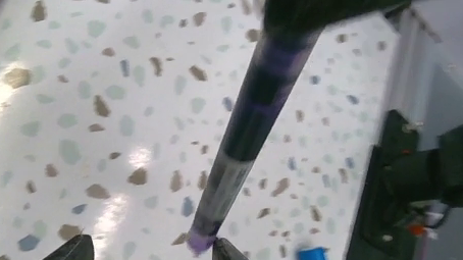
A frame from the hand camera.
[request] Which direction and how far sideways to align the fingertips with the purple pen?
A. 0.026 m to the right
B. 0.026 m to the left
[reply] A
